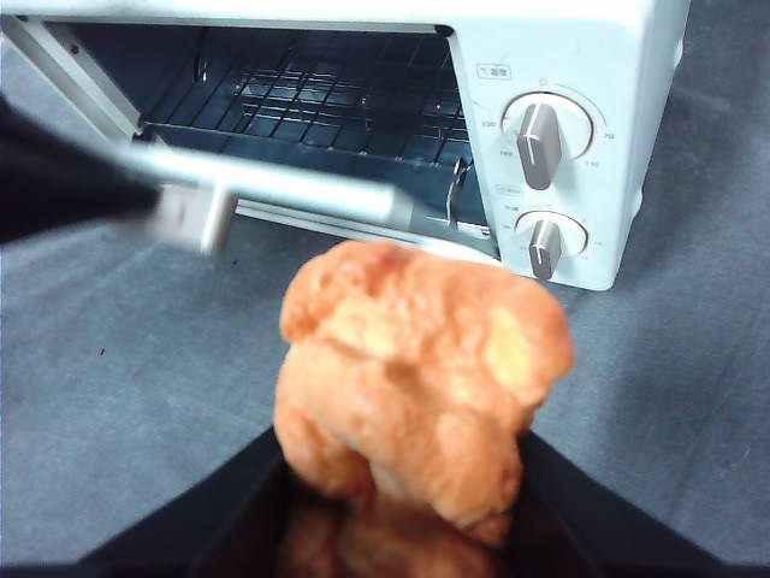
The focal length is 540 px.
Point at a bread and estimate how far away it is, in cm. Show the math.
Pixel: (422, 363)
Endpoints: (289, 351), (532, 416)
Apparent size = √((532 − 289)² + (416 − 351)²) = 252 px
Real size ≈ 4.5 cm
Distance = focal length × real size / apparent size = 540 × 4.5 / 252 = 9.6 cm
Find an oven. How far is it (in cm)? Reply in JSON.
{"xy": [576, 48], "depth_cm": 18.3}
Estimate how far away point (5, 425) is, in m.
0.420
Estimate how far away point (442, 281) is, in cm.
9.8
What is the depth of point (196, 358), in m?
0.403
